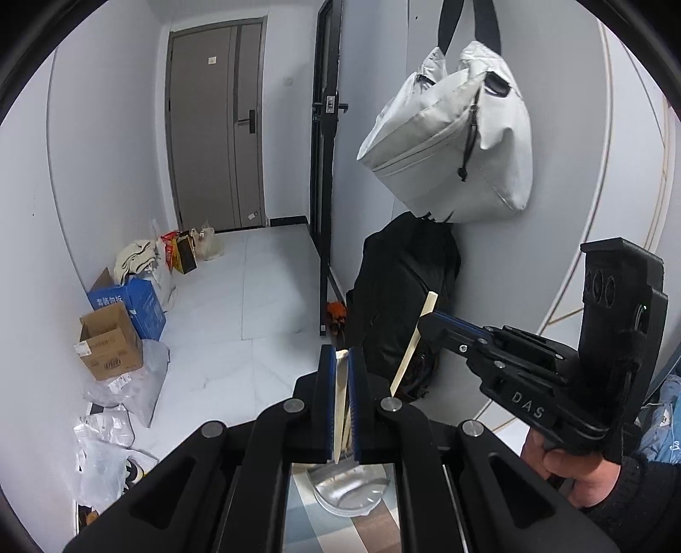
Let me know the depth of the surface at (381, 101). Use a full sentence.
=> The surface at (381, 101) has a depth from the camera of 660 millimeters.
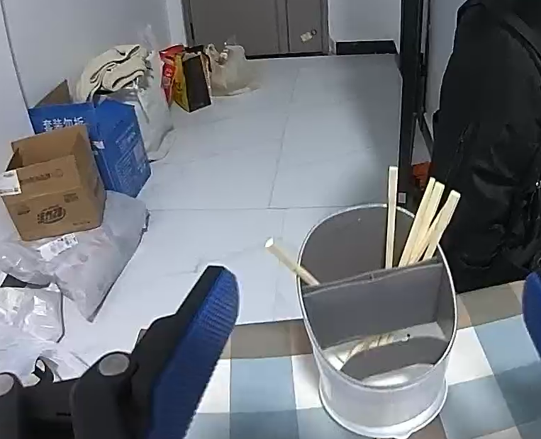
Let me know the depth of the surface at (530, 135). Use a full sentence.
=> The surface at (530, 135) has a depth from the camera of 389 millimeters.
